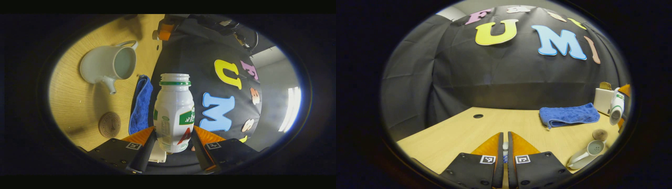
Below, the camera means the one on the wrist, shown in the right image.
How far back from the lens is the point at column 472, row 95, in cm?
Approximately 58.6 centimetres

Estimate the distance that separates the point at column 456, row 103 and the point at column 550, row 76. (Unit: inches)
Approximately 29.1 inches

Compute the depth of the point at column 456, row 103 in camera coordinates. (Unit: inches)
Approximately 25.0 inches

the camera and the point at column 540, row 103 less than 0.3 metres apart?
No

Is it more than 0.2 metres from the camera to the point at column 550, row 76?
Yes

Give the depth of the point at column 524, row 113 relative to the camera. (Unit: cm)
Approximately 47.1 centimetres

